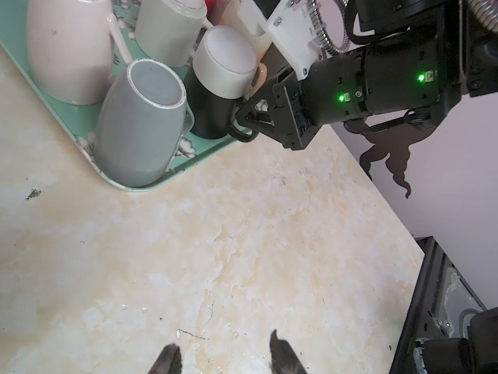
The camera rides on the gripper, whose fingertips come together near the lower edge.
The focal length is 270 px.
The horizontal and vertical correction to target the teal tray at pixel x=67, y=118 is 6.5 in to the left and 1.5 in up.
